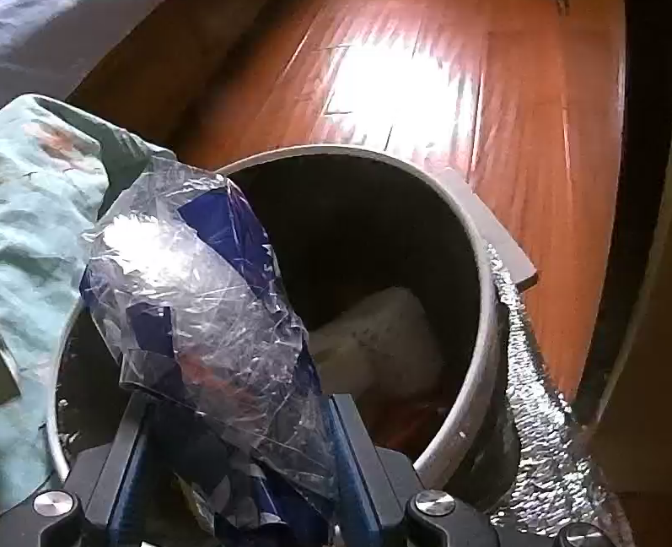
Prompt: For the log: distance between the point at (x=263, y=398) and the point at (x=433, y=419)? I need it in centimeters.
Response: approximately 17 cm

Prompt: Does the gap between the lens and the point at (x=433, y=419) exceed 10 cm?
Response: yes

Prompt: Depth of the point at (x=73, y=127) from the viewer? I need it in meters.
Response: approximately 0.40 m

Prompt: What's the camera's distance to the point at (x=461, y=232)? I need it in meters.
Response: approximately 0.20 m

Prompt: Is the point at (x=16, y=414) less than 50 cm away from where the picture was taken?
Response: yes

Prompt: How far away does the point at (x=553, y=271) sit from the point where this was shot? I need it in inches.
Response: approximately 27 in

